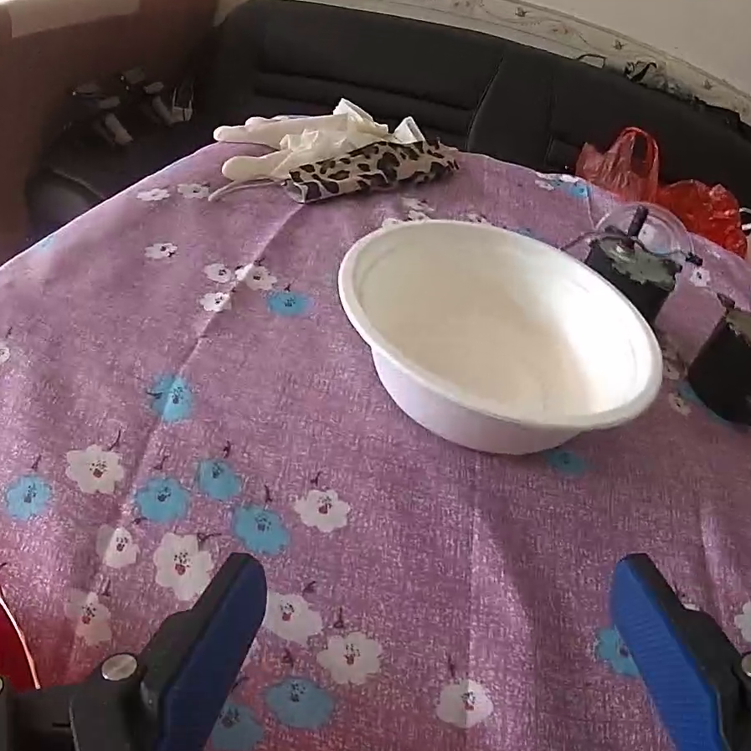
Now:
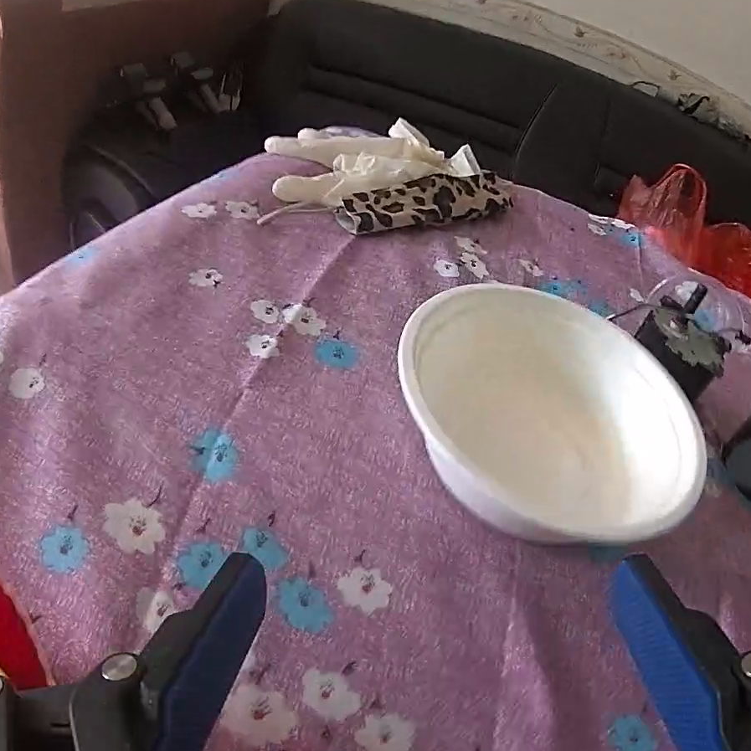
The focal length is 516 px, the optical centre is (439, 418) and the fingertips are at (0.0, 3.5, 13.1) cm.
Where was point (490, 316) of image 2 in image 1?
[429, 248]
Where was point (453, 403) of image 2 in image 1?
[399, 325]
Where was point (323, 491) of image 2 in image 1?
[276, 421]
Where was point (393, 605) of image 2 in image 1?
[352, 524]
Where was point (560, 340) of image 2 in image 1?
[502, 265]
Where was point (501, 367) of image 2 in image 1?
[446, 293]
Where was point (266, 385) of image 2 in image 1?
[220, 334]
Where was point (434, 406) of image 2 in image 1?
[380, 327]
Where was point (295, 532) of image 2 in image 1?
[250, 461]
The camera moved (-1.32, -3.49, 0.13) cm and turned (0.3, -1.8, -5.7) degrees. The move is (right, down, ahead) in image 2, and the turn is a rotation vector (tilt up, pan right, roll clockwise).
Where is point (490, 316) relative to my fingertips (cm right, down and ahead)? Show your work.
Same point in image 1: (429, 248)
Lens distortion: too large to triangulate
Depth ≈ 25.7 cm
Right of the camera = (x - centre x) · depth / focal length = (490 - 439) · 25.7 / 516 = 2.5 cm
Down from the camera = (y - centre y) · depth / focal length = (316 - 418) · 25.7 / 516 = -5.1 cm
Offset = (right, down, depth) - fingertips = (2.5, -5.1, 25.7) - (0.0, 3.5, 13.1) = (2.5, -8.6, 12.6) cm
If I closed now, would that point be between the fingertips? no
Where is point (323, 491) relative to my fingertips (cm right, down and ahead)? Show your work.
Same point in image 1: (276, 421)
Lens distortion: small
Corrected for the turn = (276, 421) rotated by (-0.3, 1.8, 5.7) degrees = (294, 408)
Disparity in y = 408 - 491 = -83 px
Pixels from centre = 408 - 418 = -10 px
Depth = (focal length · move down - pixels from centre · move ahead) / disparity = (516 · (-3.49) - (-10) · 0.13) / (-83) = (-1800.84 - (-1.3)) / (-83) = -1799.54 / (-83) = 21.7 cm
Right of the camera = (x - centre x) · depth / focal length = (323 - 439) · 21.7 / 516 = -4.9 cm
Down from the camera = (y - centre y) · depth / focal length = (491 - 418) · 21.7 / 516 = 3.1 cm
Offset = (right, down, depth) - fingertips = (-4.9, 3.1, 21.7) - (0.0, 3.5, 13.1) = (-4.9, -0.4, 8.6) cm
If I closed now, would that point be between the fingertips? no
